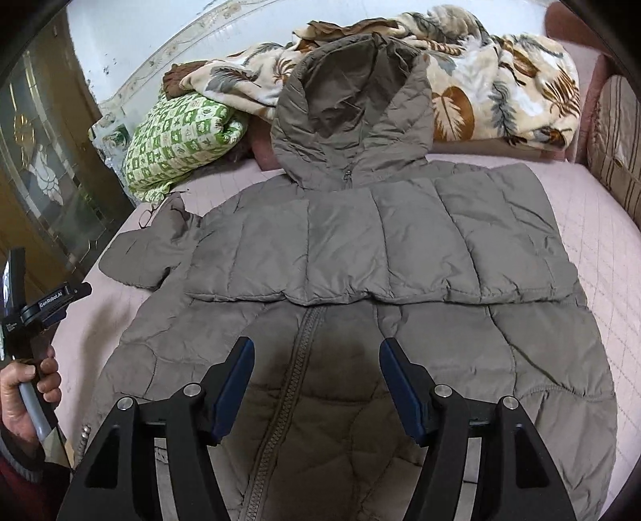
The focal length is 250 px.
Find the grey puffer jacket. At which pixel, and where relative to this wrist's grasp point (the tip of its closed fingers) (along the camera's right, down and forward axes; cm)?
[361, 255], offset (3.5, -5.3, 6.8)

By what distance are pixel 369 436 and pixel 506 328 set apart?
12.3 cm

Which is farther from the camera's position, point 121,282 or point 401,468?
point 121,282

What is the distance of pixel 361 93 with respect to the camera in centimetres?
34.0

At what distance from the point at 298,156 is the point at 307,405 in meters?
0.35

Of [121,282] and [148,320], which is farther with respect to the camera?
[121,282]

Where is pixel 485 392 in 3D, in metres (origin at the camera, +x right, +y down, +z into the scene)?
(0.106, 0.072, 0.115)

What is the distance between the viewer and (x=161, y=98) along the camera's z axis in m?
0.57

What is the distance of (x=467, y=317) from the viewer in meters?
0.16

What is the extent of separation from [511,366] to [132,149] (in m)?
0.96

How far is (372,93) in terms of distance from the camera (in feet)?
1.10

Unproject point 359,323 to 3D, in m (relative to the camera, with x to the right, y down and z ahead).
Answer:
(0.032, 0.035, 0.182)

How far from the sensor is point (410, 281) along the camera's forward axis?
0.561 ft

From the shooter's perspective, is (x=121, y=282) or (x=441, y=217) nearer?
(x=441, y=217)

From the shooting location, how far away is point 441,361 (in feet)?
0.46

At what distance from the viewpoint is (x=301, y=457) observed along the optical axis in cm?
12.3

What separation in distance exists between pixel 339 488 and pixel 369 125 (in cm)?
48.6

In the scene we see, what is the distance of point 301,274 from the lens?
20.7 centimetres
